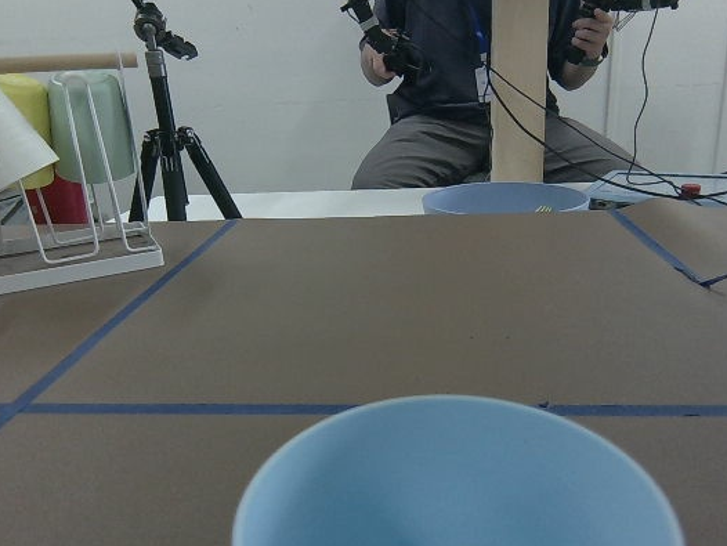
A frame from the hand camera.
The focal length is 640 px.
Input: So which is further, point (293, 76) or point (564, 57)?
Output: point (293, 76)
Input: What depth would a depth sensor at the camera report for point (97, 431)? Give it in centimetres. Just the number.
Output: 30.9
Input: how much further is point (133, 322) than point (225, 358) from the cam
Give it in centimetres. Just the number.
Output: 6.1
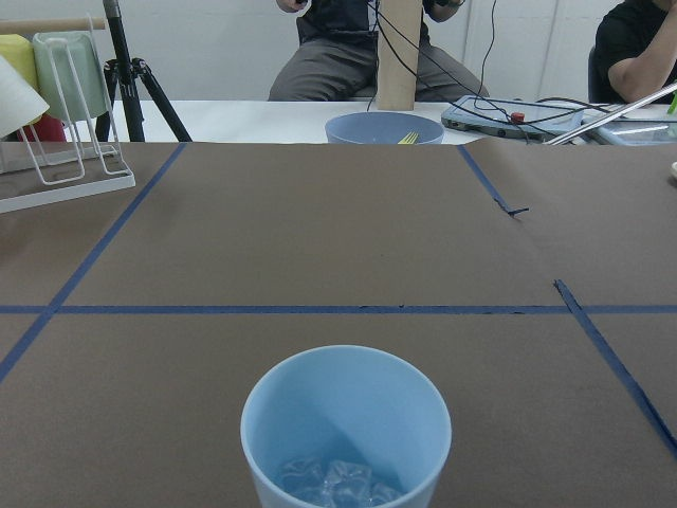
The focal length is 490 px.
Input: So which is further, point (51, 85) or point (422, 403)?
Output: point (51, 85)
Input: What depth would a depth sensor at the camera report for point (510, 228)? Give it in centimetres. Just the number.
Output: 49.9
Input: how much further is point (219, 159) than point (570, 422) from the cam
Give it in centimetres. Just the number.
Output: 37.2
